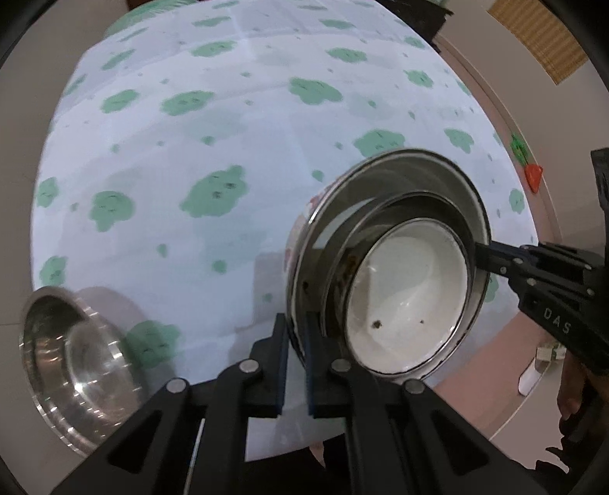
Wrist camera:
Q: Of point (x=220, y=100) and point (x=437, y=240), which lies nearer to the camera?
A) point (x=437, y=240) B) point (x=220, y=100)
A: A
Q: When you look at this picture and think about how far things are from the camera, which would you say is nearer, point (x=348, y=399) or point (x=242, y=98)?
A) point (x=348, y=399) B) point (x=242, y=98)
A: A
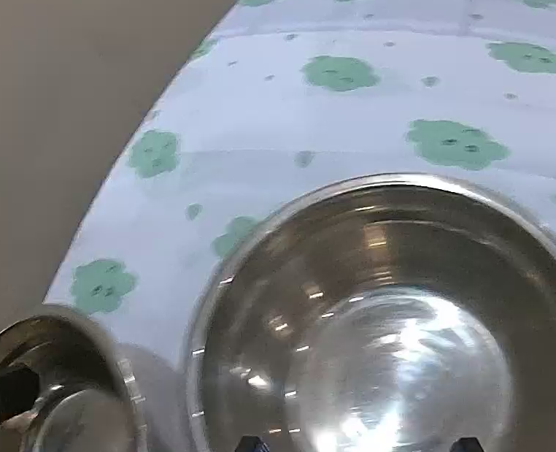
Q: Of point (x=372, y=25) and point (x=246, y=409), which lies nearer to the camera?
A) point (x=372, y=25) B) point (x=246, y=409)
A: B
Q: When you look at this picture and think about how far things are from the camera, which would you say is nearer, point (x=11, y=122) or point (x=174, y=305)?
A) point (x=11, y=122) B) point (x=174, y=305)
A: B
